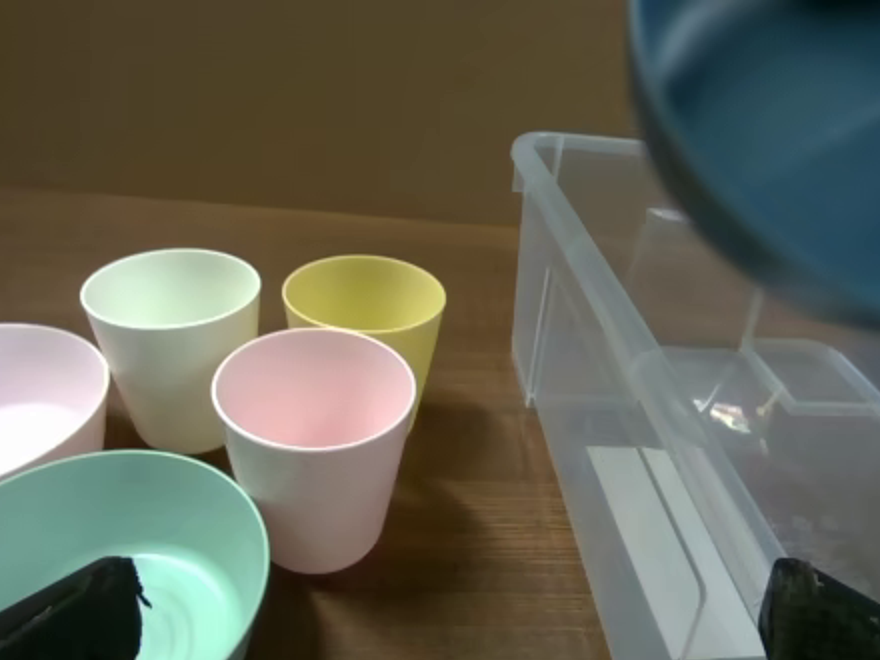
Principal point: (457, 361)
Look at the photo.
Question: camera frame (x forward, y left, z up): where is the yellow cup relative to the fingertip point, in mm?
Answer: (245, 46, 69)

